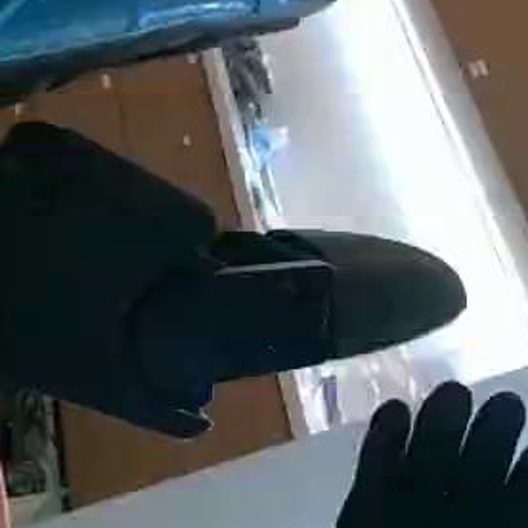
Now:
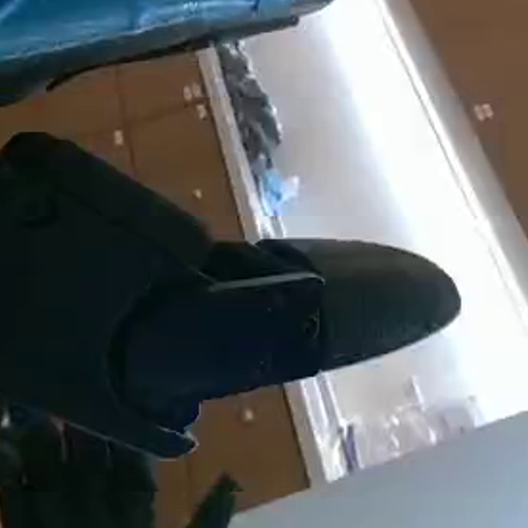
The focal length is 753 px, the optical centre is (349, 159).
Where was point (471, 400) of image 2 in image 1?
[453, 354]
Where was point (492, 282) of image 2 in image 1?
[481, 242]
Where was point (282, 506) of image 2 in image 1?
[266, 459]
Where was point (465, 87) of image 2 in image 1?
[461, 43]
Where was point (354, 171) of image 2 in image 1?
[346, 124]
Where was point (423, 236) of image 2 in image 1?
[413, 192]
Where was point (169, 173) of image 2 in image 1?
[158, 121]
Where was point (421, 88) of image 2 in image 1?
[416, 43]
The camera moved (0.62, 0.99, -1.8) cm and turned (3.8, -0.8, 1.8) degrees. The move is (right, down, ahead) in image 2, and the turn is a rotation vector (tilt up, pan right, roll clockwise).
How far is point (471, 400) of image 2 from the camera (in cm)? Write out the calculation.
In image 1: (453, 354)
Lens distortion: small
Corrected for the turn = (453, 354) rotated by (-3.8, 0.8, -1.8) degrees = (473, 405)
Parallax in y = 405 - 400 = 5 px, too small to triangulate
Depth by eye ≈ 176.3 cm
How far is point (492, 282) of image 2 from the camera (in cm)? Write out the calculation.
In image 1: (481, 242)
Lens distortion: small
Corrected for the turn = (481, 242) rotated by (-3.8, 0.8, -1.8) degrees = (497, 289)
Parallax in y = 289 - 282 = 7 px, too small to triangulate
Depth by eye ≈ 189.0 cm
